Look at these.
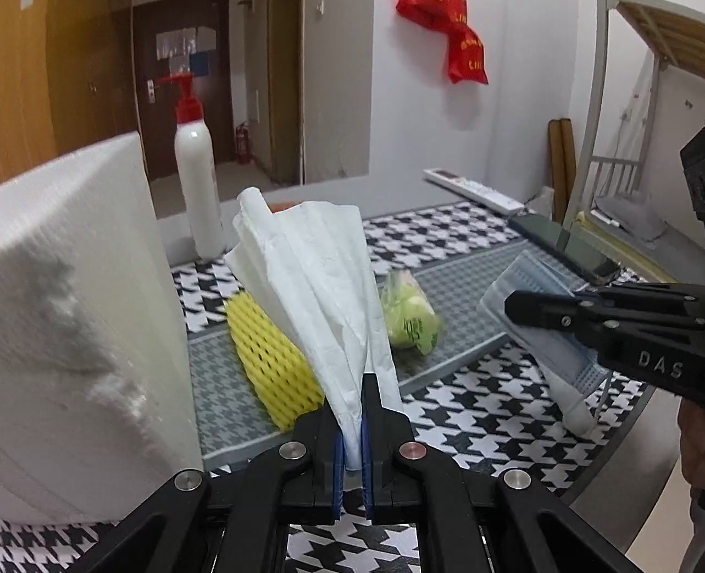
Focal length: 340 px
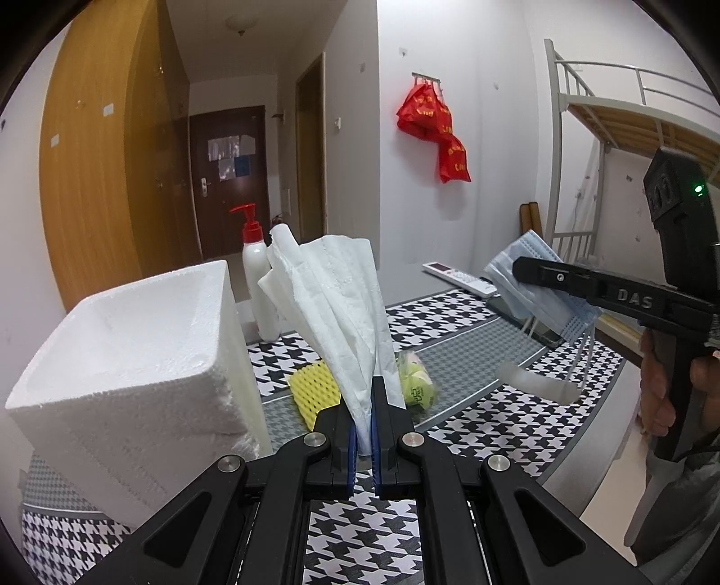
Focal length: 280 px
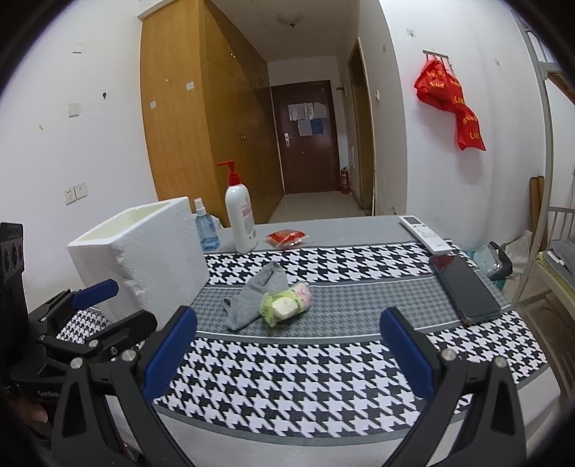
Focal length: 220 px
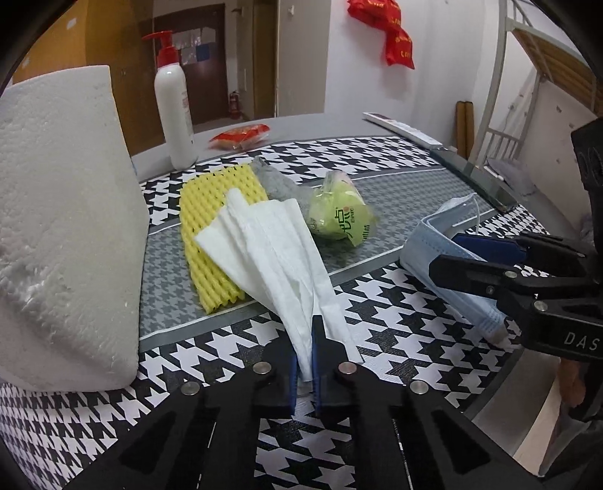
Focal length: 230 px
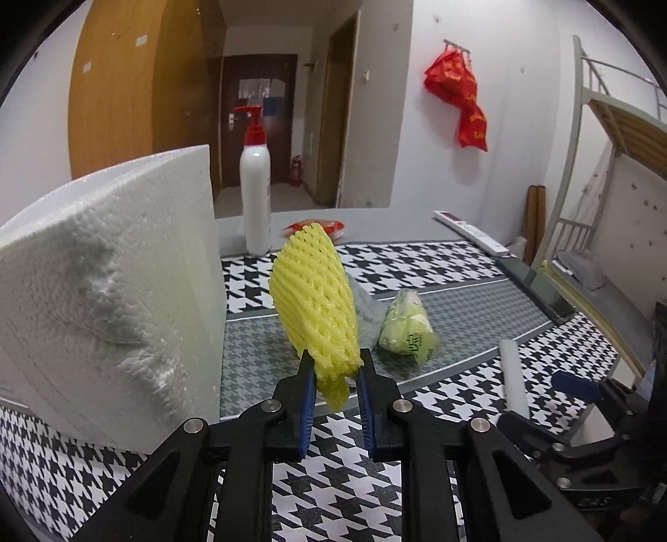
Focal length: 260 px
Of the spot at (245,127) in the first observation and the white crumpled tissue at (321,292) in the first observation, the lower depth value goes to the white crumpled tissue at (321,292) in the first observation.
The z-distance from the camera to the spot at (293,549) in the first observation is 12.9 centimetres.
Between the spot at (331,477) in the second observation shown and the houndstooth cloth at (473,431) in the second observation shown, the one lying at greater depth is the houndstooth cloth at (473,431) in the second observation shown.
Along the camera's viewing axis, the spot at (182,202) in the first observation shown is 252.0 centimetres out.
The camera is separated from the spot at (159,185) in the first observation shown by 295.4 centimetres.
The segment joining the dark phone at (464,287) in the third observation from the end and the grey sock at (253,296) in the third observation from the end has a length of 32.6 centimetres.
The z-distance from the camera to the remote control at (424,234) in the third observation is 41.0 centimetres.
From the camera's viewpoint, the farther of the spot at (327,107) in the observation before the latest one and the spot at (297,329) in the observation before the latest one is the spot at (327,107) in the observation before the latest one.
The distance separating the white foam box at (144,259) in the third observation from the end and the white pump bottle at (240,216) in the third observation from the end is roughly 23.4 centimetres.
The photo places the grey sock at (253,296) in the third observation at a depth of 31.5 centimetres.
